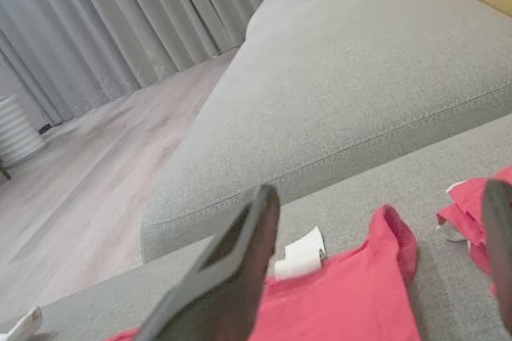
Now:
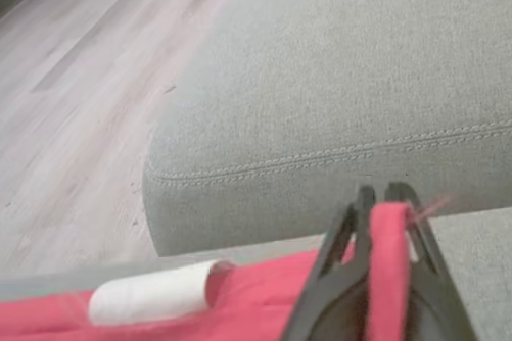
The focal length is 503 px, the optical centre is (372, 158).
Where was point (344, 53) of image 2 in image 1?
[285, 114]
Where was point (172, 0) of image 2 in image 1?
[139, 162]
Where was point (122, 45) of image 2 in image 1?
[96, 206]
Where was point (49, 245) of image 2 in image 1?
out of view
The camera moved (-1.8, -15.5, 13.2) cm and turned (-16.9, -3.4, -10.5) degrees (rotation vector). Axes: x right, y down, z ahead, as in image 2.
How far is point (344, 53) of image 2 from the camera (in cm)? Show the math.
In image 1: (285, 114)
Lens distortion: small
Without the rotation = (285, 114) rotated by (16.9, 3.4, 10.5) degrees = (334, -56)
Shift in y = -56 - 53 = -109 px
Pixels from centre = -56 - 158 = -214 px
Depth = (focal length * move down - pixels from centre * move ahead) / shift = (503 * (-15.5) - (-214) * 13.2) / (-109) = (-7796.5 - (-2824.8)) / (-109) = -4971.7 / (-109) = 45.6 cm
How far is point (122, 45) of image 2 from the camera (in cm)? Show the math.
In image 1: (96, 206)
Lens distortion: small
Without the rotation = (96, 206) rotated by (16.9, 3.4, 10.5) degrees = (136, 9)
Shift in y = 9 - 45 = -36 px
Pixels from centre = 9 - 158 = -149 px
Depth = (focal length * move down - pixels from centre * move ahead) / shift = (503 * (-15.5) - (-149) * 13.2) / (-36) = (-7796.5 - (-1966.8)) / (-36) = -5829.7 / (-36) = 161.9 cm
